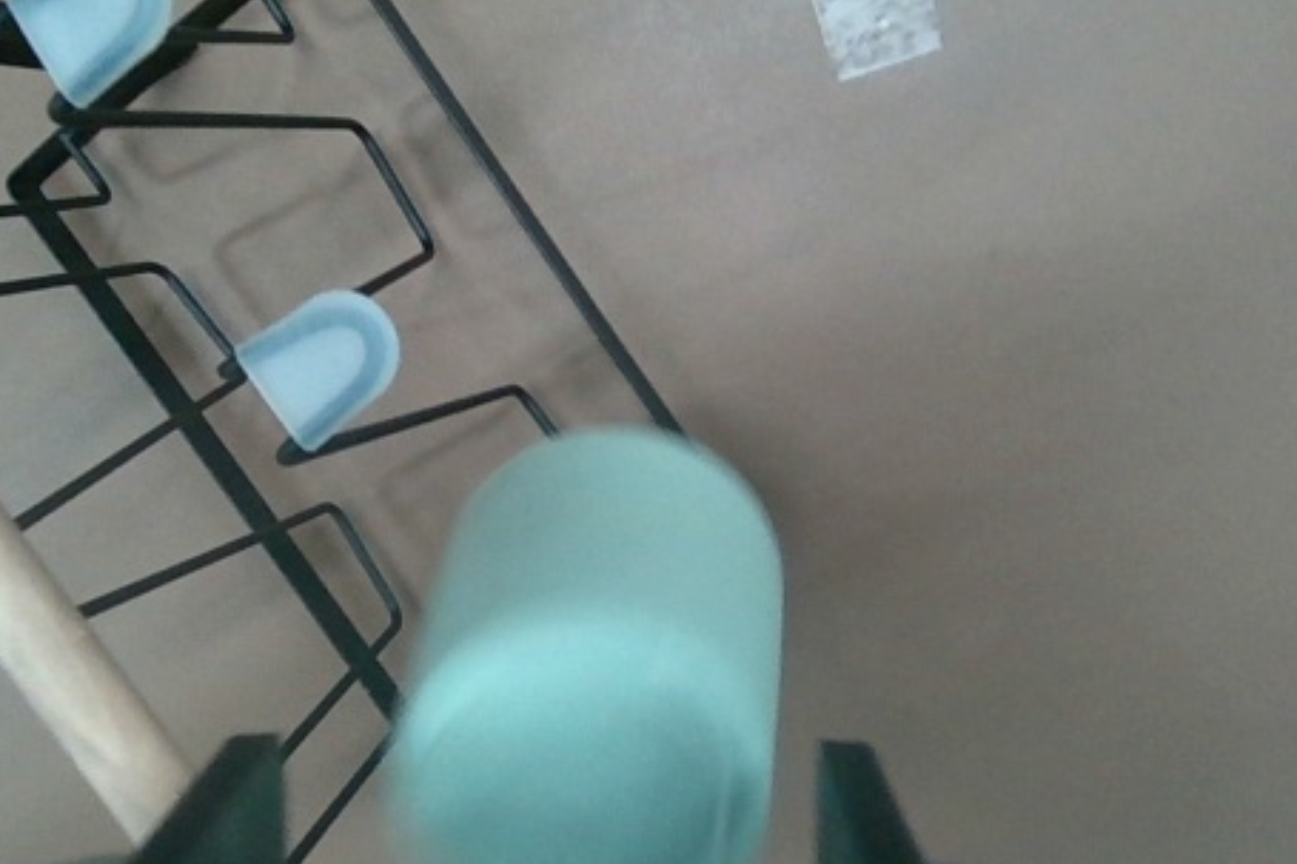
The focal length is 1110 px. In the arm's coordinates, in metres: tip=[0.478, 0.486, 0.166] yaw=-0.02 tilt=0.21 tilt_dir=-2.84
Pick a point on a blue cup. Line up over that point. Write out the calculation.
Blue cup: at (582, 754)
Going straight down, the gripper lands at: (564, 771)
Gap right in the picture ≈ 0.003 m
Gap up in the picture ≈ 0.003 m
Picture right, in the arm's axes = (cos(yaw), sin(yaw)) = (cos(-0.02), sin(-0.02)) = (1.000, -0.020)
Picture up, in the arm's axes = (-sin(yaw), cos(yaw)) = (0.020, 1.000)
Move = gap right · picture right + gap up · picture up = 0.003 · (1.000, -0.020) + 0.003 · (0.020, 1.000) = (0.003, 0.003) m
New position = tip + move = (0.478, 0.486) + (0.003, 0.003) = (0.481, 0.489) m
Distance to move = √(0.003² + 0.003²) = 0.004 m
Lined up already (within 0.02 m)? 0.004 < 0.02, so yes
